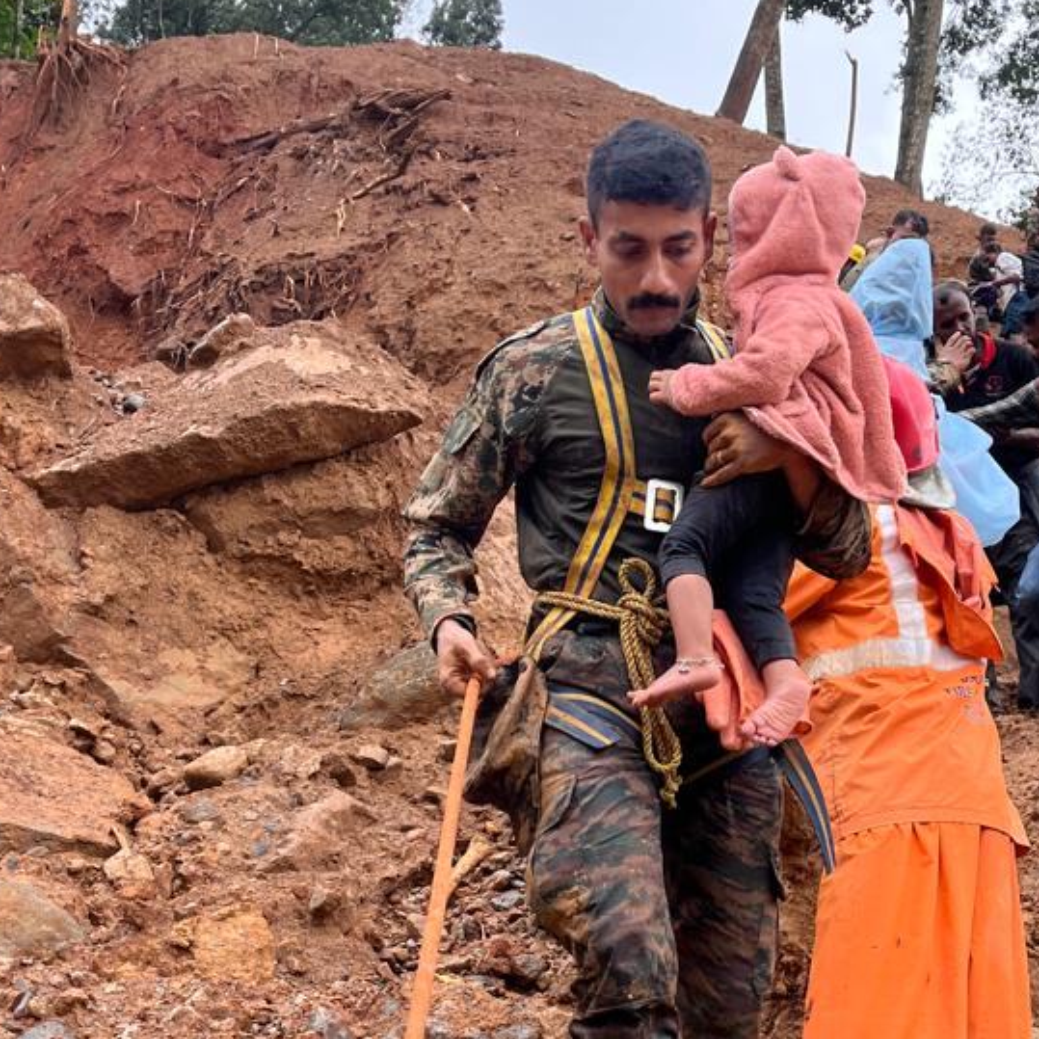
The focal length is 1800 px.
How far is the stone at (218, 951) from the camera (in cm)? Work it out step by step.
Edge pixels: (172, 939), (274, 939)
True span ≈ 26.3 cm
Span in pixels = 274 − 172 = 102 px
Depth = focal length × true span ÷ span in pixels = 1800 × 26.3 ÷ 102 = 464.1 cm
